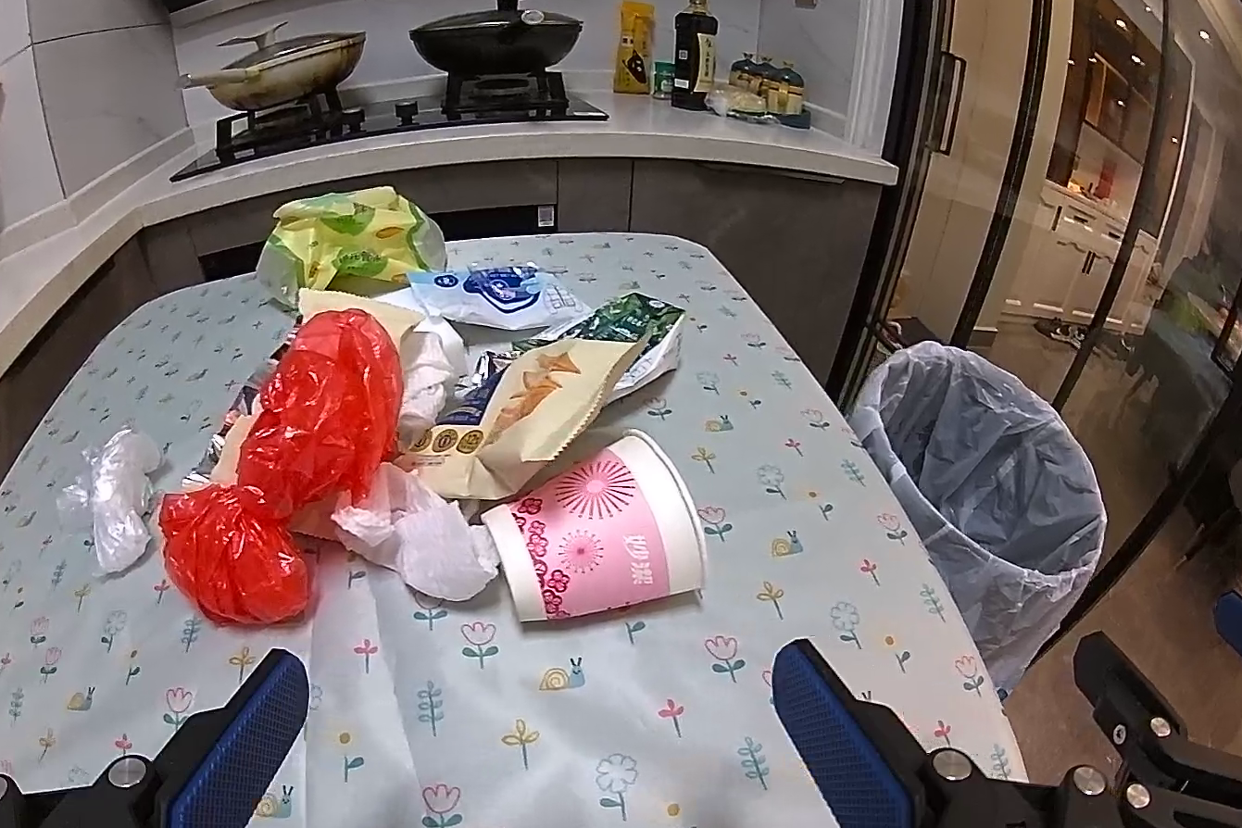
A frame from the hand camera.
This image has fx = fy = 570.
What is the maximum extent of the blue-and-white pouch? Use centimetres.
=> Looks like 13.5 cm.
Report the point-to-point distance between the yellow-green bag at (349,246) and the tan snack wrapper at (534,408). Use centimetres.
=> 31.4 cm or so.
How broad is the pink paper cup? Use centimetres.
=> About 8.6 cm across.
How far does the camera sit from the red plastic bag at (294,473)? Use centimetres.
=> The red plastic bag at (294,473) sits about 22.3 cm away.
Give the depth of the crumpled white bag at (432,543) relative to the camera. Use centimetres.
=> Approximately 25.4 cm.
